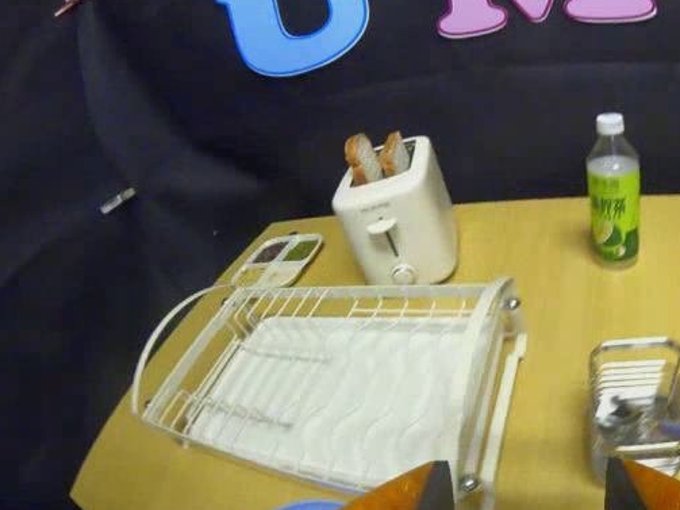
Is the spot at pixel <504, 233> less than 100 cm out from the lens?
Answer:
Yep.
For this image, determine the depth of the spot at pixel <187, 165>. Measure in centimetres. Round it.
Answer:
The range from the camera to the spot at pixel <187, 165> is 104 cm.
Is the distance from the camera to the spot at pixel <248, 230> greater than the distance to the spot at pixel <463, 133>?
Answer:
Yep.
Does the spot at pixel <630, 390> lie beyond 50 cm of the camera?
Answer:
Nope.
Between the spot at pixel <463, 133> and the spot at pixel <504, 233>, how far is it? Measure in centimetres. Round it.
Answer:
The straight-line distance between the spot at pixel <504, 233> and the spot at pixel <463, 133> is 25 cm.
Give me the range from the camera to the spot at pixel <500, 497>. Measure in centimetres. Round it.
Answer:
The distance from the camera to the spot at pixel <500, 497> is 28 cm.
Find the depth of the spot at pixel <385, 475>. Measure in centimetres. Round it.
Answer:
The spot at pixel <385, 475> is at a depth of 34 cm.
